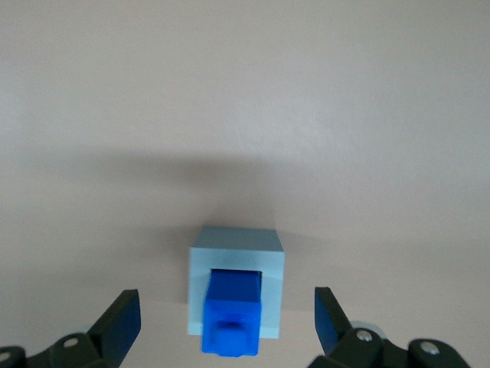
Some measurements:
fingertip-to-small bright-blue plastic block at 232,302 distance (inches) = 3.2
